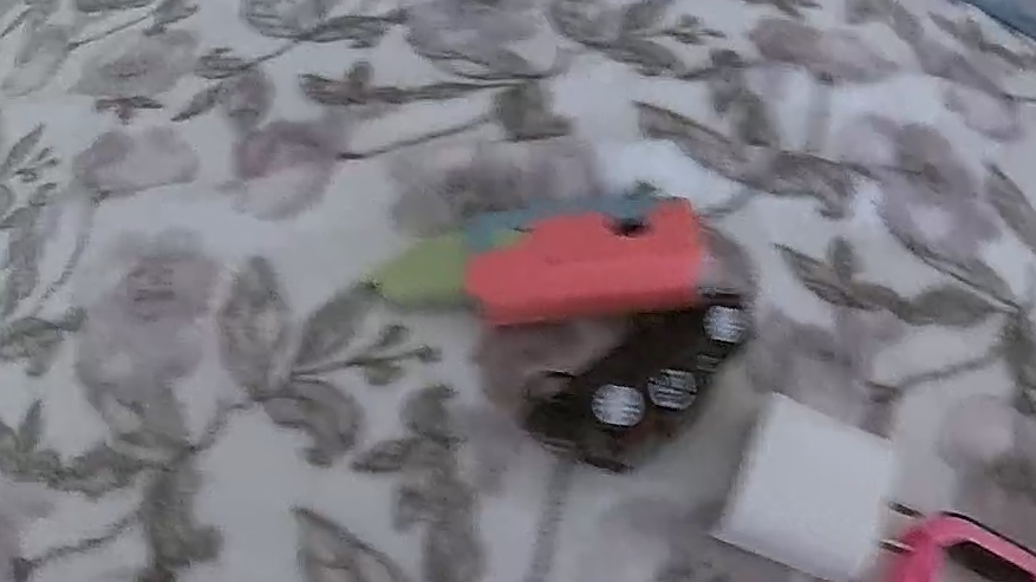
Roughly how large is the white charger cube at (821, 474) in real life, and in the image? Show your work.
Real span ≈ 4.2 cm
Opposite edges: (786, 566), (842, 423)
Span in the image = √((842 - 786)² + (566 - 423)²) = 154 px
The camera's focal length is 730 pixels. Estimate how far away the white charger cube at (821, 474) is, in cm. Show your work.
Depth = focal length · real span / span in the image = 730 · 4.2 / 154 = 19.9 cm
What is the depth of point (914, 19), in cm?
30.7
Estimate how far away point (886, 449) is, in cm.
19.2
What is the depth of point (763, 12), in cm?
29.5
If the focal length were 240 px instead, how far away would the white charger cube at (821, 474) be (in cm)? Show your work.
Depth = focal length · real span / span in the image = 240 · 4.2 / 154 = 6.5 cm
